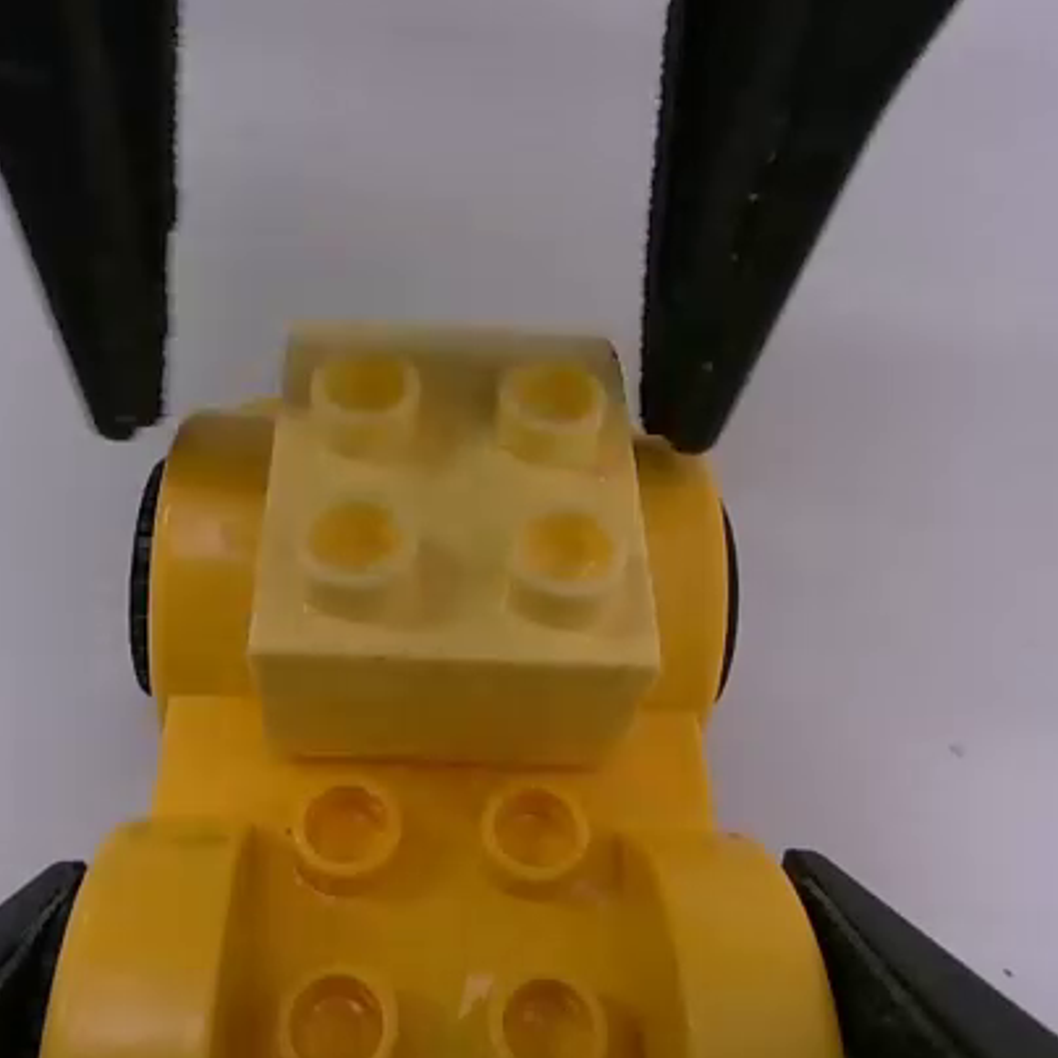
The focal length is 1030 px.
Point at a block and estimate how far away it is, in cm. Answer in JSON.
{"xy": [456, 608], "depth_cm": 8.2}
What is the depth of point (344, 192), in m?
0.183
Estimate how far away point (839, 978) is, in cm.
7.8
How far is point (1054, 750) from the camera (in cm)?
12.3
